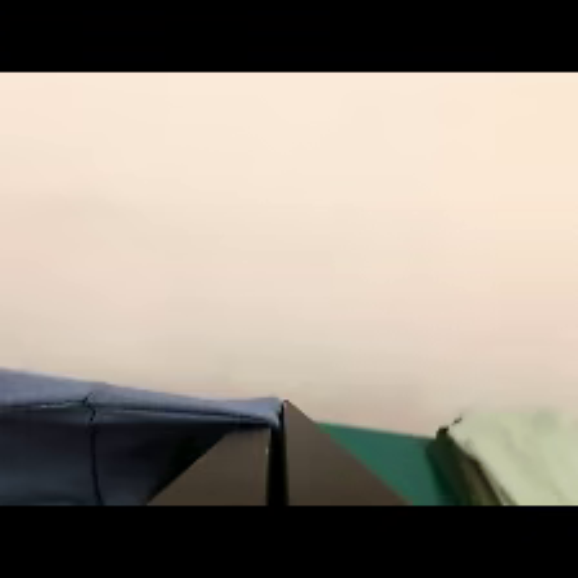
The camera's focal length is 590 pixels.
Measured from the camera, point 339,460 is 12 centimeters away.
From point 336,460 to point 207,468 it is 3 centimeters.
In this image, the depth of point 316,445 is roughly 13 centimeters.
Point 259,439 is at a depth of 13 centimeters.
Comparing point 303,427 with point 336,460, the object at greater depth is point 303,427.
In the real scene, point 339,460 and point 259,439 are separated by 2 centimeters, point to point.
